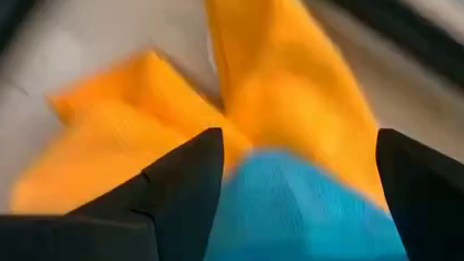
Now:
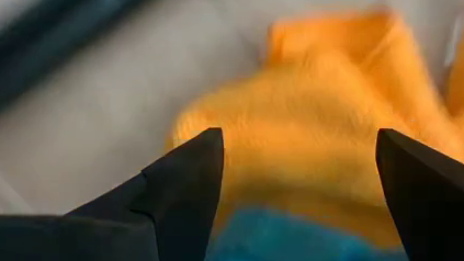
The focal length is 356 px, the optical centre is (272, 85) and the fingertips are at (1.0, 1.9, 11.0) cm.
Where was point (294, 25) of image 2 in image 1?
[79, 86]
